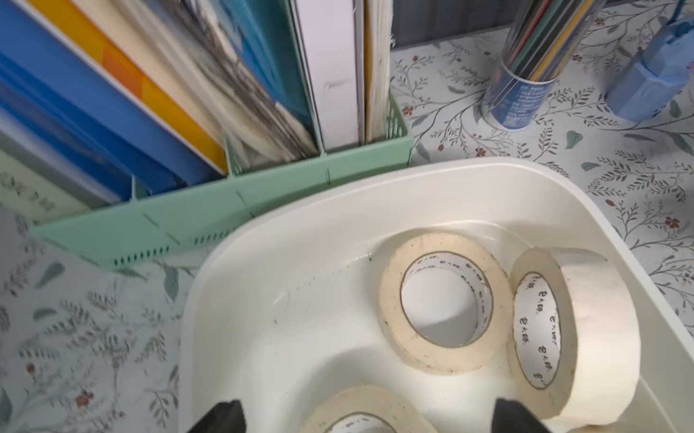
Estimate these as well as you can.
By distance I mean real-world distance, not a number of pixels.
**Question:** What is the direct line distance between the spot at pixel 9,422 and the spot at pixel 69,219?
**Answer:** 18.3 cm

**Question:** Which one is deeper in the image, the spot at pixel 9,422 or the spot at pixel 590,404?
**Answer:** the spot at pixel 9,422

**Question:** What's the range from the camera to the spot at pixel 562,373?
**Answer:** 18.9 cm

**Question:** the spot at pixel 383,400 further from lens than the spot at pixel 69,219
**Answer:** nope

